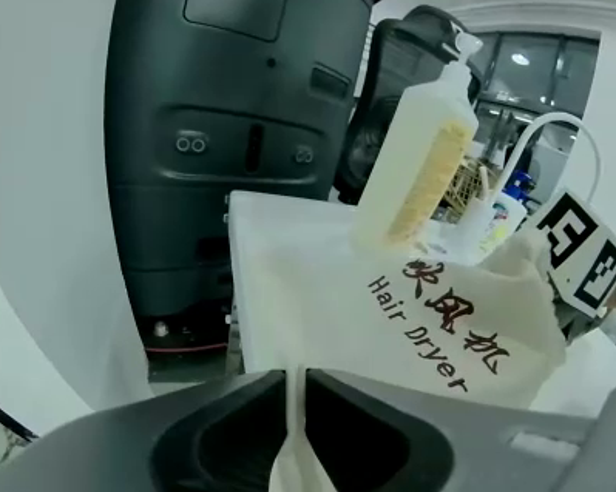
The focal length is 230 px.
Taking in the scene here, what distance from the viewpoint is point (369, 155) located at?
0.908 metres

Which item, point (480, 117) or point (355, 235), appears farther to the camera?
point (480, 117)

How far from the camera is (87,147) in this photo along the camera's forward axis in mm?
206

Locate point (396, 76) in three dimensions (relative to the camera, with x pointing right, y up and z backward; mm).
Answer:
(318, 605, -708)

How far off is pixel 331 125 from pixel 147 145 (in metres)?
0.371

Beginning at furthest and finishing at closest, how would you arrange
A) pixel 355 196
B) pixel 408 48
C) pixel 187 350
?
pixel 355 196
pixel 408 48
pixel 187 350

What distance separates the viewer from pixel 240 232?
0.239m

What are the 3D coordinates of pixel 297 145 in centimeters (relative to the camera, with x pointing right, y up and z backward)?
(-2.1, 20.8, -46.1)

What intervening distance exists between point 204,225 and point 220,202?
2.17 inches

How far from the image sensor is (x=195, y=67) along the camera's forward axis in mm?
283

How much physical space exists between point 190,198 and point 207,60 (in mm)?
231

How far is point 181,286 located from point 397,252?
1.424ft

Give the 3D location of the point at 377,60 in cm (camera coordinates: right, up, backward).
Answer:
(24.1, 62.9, -66.4)

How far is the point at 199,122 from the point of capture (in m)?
0.332

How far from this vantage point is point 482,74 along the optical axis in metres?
0.686

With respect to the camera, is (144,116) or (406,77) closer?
(144,116)

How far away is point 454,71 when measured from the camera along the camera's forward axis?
216 mm

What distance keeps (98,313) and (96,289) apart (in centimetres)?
3.5

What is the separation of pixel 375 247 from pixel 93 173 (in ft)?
1.286

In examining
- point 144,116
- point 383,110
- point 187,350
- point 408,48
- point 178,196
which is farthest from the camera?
point 383,110

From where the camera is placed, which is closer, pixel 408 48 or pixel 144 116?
pixel 144 116

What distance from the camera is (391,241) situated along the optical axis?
0.310 m

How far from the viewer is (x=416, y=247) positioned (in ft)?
1.274
